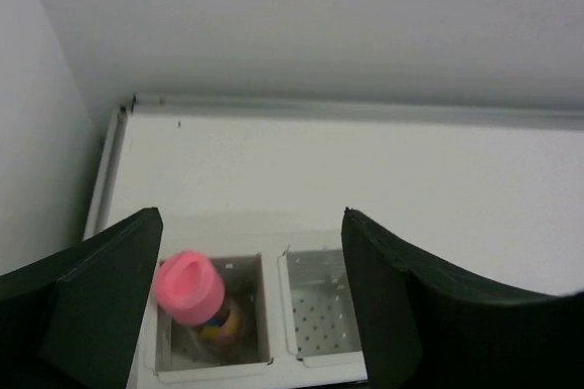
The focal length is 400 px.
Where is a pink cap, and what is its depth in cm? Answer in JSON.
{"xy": [188, 285], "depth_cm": 25.5}
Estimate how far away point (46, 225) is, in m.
0.486
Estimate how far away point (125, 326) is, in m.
0.115
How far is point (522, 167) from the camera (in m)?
0.526
